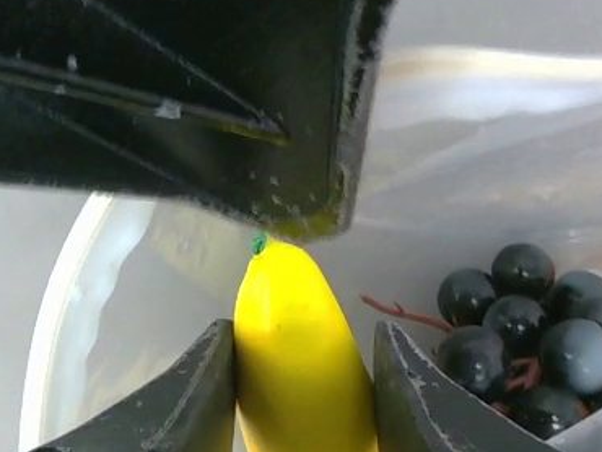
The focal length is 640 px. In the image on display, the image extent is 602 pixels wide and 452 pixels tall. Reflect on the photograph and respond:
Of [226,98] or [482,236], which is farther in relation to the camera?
[482,236]

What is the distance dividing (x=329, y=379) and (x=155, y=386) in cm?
4.3

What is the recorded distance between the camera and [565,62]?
0.216m

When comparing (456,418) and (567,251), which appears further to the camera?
(567,251)

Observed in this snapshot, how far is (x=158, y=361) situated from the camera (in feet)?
0.678

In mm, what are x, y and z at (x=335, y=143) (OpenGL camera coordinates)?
(5, 11, -82)

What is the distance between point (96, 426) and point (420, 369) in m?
0.052

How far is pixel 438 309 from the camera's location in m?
0.215

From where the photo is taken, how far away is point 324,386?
13.0 cm

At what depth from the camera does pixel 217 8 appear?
0.060 m

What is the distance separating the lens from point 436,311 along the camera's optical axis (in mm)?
216

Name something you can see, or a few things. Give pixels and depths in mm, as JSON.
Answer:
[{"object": "yellow banana", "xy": [298, 431], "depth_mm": 131}]

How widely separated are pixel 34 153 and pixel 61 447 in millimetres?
35

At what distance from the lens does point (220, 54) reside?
6.6cm

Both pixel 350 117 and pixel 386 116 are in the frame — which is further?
pixel 386 116

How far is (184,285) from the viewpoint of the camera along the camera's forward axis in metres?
0.206

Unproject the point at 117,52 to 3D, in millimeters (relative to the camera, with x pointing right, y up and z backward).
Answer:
(-18, 17, -62)

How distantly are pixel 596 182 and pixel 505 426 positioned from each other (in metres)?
0.162
